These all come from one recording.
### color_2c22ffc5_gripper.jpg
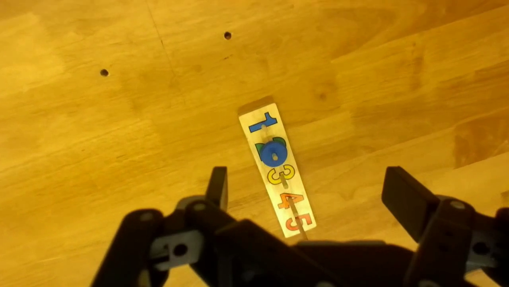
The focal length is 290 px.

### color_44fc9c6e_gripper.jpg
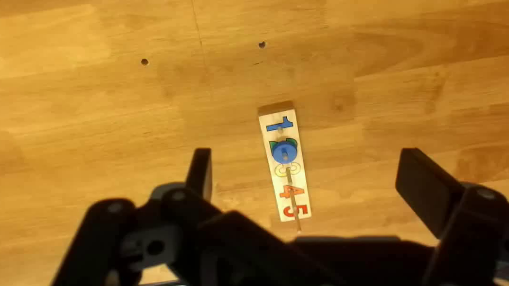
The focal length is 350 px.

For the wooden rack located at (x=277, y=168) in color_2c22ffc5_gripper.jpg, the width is five centimetres.
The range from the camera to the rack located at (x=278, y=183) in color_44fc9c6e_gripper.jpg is fifty-seven centimetres.
